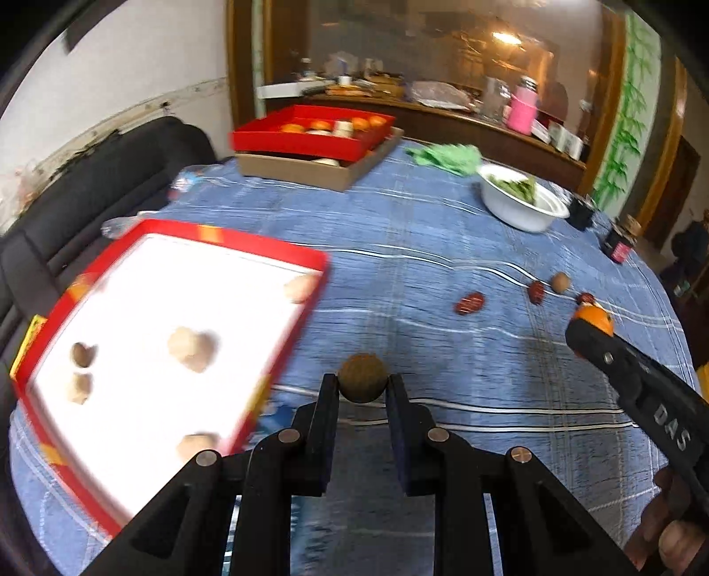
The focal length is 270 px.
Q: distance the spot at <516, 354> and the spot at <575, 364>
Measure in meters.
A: 0.073
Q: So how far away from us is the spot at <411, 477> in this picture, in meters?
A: 0.065
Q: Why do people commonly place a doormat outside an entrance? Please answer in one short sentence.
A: A doormat lets people wipe dirt and moisture from their shoes before entering.
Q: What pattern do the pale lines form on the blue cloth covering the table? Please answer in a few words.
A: Stripes.
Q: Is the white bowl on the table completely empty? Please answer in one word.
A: No
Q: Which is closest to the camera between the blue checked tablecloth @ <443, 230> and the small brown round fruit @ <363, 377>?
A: small brown round fruit
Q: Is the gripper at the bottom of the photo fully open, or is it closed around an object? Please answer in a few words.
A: Closed around an object.
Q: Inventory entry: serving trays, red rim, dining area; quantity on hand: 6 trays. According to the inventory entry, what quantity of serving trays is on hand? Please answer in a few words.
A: 6 trays.
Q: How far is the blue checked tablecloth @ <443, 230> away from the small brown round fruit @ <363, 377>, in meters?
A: 0.247
